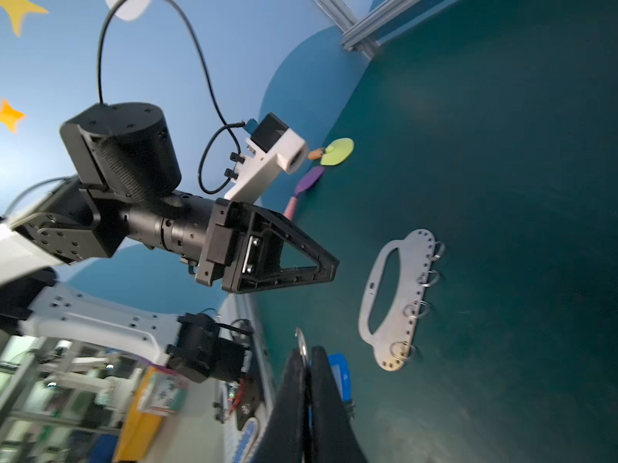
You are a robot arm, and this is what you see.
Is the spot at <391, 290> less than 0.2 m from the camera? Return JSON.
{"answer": false}
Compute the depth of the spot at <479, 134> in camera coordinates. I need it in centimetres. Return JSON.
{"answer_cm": 31}
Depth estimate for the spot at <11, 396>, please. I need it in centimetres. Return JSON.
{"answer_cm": 72}
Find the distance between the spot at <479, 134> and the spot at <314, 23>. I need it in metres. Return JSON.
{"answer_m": 0.58}
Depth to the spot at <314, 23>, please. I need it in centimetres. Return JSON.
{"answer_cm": 67}
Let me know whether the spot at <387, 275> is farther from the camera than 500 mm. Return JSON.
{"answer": false}
